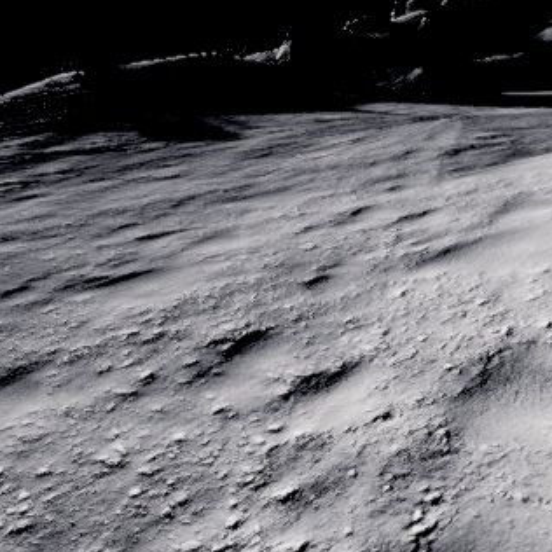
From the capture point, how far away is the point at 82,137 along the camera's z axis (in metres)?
19.9

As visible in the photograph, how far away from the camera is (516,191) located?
743 centimetres

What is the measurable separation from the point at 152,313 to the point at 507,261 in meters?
3.49

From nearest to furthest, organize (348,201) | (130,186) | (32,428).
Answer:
(32,428), (348,201), (130,186)

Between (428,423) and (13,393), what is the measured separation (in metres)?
3.52

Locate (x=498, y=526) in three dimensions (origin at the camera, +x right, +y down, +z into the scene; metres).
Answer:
(0.96, 1.07, 2.20)

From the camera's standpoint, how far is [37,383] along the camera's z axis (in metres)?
4.84

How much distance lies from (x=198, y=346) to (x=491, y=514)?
312 cm

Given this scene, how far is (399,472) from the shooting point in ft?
8.99

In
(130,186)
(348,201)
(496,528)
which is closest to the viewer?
(496,528)

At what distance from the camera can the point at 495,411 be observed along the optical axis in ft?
9.74

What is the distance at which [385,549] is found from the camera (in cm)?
228

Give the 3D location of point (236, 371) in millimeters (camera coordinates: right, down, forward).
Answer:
(-306, 765, 4356)

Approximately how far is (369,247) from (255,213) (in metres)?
3.25

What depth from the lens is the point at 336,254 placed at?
6.58 metres

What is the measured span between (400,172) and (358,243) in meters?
4.06

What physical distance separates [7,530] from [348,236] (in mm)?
5155

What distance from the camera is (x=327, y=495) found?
2.75 meters

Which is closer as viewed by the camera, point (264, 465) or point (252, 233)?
point (264, 465)

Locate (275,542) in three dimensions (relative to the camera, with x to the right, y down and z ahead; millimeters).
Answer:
(-7, 1301, 2541)

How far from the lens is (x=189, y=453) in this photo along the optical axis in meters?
3.45

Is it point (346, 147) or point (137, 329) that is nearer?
point (137, 329)

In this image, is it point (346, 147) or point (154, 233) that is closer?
point (154, 233)
